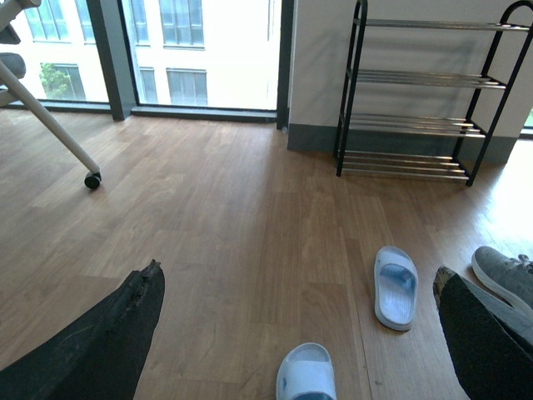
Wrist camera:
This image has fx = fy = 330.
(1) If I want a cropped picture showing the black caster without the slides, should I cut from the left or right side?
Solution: right
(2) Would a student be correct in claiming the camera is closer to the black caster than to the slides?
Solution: no
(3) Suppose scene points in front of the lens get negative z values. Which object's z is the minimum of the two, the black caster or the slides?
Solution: the black caster
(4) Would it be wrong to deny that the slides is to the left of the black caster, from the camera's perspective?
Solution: no
